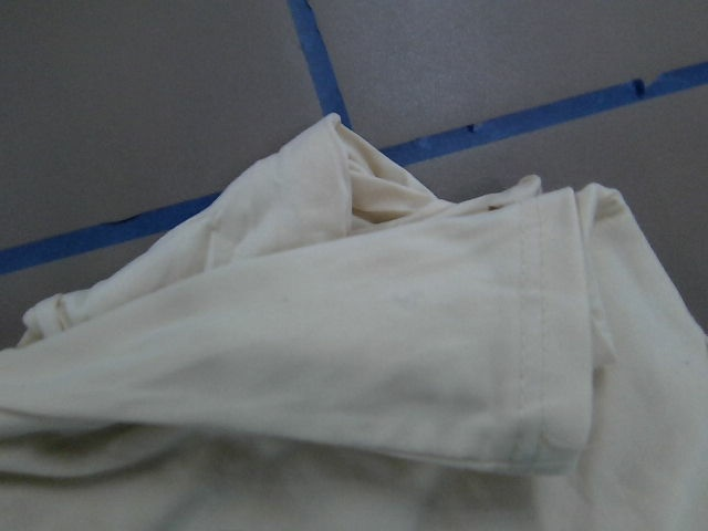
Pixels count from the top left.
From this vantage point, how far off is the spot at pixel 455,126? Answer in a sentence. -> The photo places the spot at pixel 455,126 at a depth of 21.7 cm.
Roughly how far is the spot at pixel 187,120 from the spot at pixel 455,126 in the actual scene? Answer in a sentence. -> The spot at pixel 187,120 and the spot at pixel 455,126 are 11.4 cm apart.
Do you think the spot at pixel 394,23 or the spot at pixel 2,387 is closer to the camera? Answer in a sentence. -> Comparing the spot at pixel 394,23 with the spot at pixel 2,387, the nearer to the camera is the spot at pixel 2,387.
